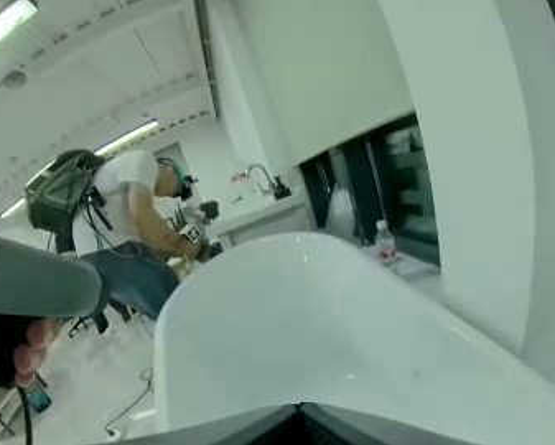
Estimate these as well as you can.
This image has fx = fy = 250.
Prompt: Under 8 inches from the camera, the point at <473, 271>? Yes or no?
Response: No.

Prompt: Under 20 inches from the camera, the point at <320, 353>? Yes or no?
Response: No.

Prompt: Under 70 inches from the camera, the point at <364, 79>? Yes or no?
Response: Yes.

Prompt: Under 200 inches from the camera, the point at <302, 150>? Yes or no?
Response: Yes.

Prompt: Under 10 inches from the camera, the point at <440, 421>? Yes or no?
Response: No.

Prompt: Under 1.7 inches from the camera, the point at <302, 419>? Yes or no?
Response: No.

